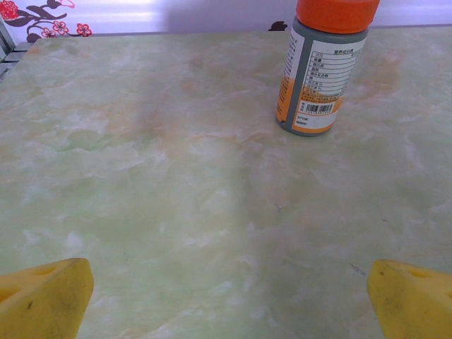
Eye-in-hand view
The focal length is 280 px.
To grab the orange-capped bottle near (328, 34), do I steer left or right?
right
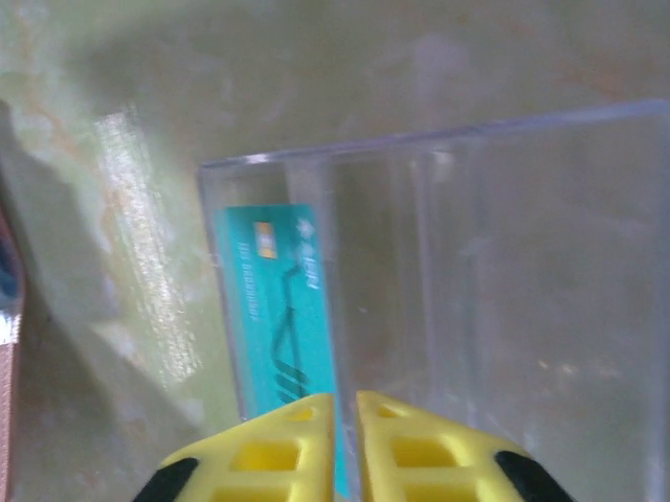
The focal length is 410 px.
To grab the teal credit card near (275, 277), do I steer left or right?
left
